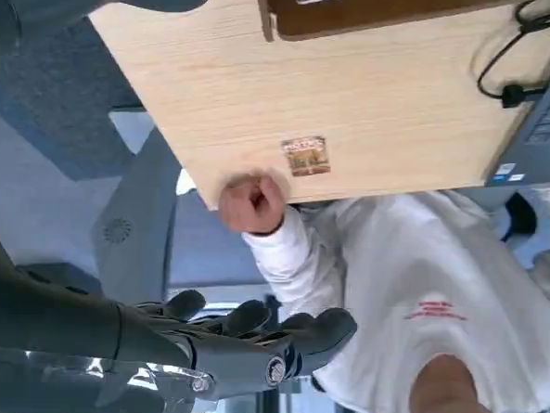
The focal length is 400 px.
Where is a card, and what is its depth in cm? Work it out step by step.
Location: (305, 154)
Opposite edges: (286, 160), (326, 152)
Apparent size = √((326 - 286)² + (160 - 152)²) = 41 px
Actual size ≈ 5.4 cm
Distance from the camera = focal length · actual size / apparent size = 400 · 5.4 / 41 = 52.7 cm
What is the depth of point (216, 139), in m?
0.504
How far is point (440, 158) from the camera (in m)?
0.541
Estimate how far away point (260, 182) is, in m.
0.568
